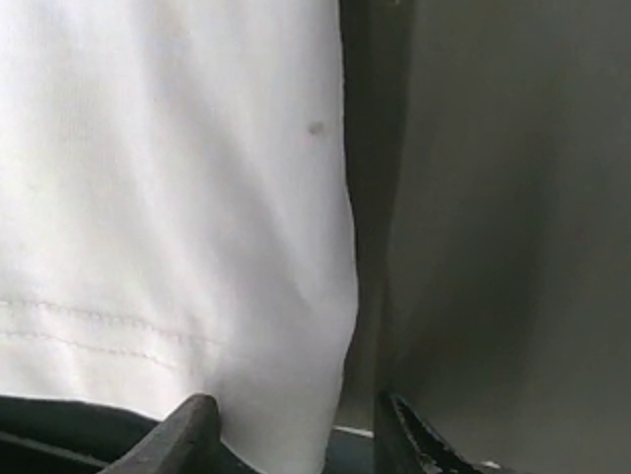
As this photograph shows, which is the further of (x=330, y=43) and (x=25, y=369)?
(x=25, y=369)

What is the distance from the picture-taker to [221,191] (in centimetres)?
13.4

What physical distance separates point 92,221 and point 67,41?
31 millimetres

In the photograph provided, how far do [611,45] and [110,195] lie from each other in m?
0.085

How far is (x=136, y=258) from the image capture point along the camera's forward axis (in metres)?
0.143

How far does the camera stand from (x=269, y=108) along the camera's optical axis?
0.128 meters

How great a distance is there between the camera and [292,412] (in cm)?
14.5

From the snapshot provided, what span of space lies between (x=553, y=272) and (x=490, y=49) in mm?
37

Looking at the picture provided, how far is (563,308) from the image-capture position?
13.2cm

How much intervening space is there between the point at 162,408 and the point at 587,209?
8.6 cm

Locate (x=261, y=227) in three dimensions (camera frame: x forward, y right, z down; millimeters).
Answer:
(134, -9, -1)

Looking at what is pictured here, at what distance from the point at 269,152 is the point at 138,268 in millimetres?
34

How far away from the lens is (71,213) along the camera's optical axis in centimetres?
14.3

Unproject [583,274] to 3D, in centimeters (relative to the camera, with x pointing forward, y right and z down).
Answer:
(12.9, 4.4, 0.6)

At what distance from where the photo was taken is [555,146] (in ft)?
0.406

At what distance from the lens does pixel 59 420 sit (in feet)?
0.591

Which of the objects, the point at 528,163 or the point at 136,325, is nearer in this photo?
the point at 528,163

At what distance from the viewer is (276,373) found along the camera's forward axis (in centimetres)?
14.3

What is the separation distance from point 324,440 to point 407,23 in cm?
7.7

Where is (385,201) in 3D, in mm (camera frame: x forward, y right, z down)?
(134, 12, -6)

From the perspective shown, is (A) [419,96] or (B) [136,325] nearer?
(A) [419,96]
